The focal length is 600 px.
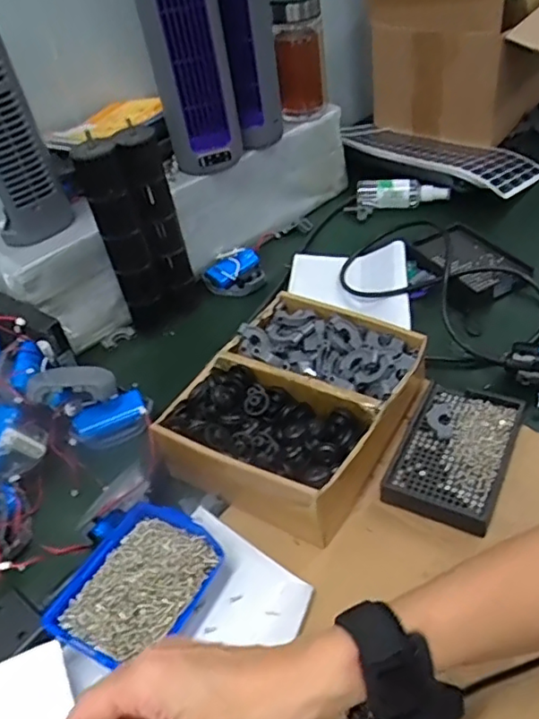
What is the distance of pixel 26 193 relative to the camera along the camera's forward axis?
628 millimetres

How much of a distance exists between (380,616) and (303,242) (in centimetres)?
60.5

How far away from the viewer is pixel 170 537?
0.463m

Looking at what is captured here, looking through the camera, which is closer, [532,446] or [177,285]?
[532,446]

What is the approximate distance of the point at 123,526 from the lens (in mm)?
472

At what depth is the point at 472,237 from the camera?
2.496ft

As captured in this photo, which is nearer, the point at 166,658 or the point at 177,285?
the point at 166,658

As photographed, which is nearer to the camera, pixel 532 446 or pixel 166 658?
pixel 166 658

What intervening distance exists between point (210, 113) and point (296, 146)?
0.159 meters

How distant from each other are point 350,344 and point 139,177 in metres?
0.274

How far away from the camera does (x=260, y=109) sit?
746 mm

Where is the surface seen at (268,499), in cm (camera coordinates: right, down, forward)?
(0.0, 11.3, 48.5)

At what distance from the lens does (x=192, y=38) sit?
641mm

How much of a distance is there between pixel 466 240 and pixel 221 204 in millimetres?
321

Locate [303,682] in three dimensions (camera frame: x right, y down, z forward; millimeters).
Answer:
(16, 153, 284)

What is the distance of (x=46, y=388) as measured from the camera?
569 mm

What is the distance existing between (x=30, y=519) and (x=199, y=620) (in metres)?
0.192

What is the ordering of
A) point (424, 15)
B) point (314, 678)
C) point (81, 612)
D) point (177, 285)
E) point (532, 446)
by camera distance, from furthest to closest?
point (424, 15) > point (177, 285) > point (532, 446) > point (81, 612) > point (314, 678)

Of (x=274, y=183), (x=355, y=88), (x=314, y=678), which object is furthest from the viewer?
(x=355, y=88)

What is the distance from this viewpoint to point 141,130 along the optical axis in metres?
0.611

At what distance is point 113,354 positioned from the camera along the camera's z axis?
709 mm

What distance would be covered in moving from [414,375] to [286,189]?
0.370m

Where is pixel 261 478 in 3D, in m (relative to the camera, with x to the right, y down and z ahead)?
(-0.005, 0.092, 0.462)
